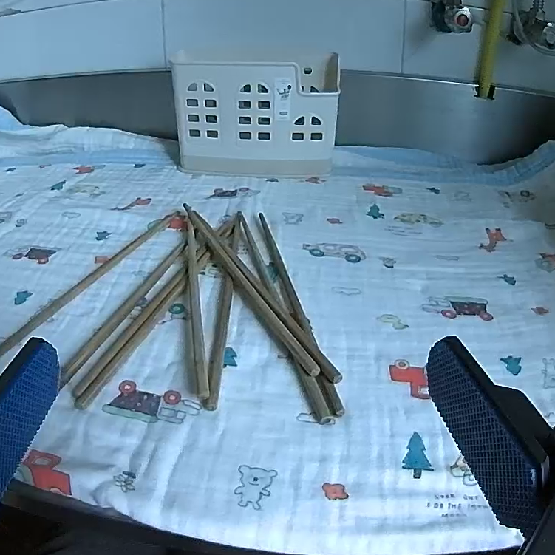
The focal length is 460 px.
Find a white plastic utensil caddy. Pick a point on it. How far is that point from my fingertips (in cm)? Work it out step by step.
Where the fingertips would meet: at (242, 339), depth: about 12.9 cm
White plastic utensil caddy: at (250, 116), depth: about 51.3 cm
Forward = object depth - fingertip depth = 51.3 - 12.9 = 38.4 cm
Right of the fingertips: about 1.2 cm
Down from the fingertips: about -14.8 cm
Total distance = sqrt(forward^2 + right^2 + down^2) = sqrt(38.4^2 + 1.2^2 + (-14.8)^2) = 41.2 cm
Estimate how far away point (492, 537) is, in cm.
15.9
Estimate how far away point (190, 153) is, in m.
0.553
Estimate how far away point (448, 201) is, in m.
0.480
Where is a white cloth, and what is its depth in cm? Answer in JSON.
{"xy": [406, 249], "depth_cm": 39.9}
